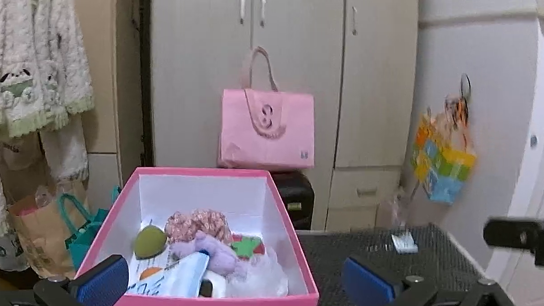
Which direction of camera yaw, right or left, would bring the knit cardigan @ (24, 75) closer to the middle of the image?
left
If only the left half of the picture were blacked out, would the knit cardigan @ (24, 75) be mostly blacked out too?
yes
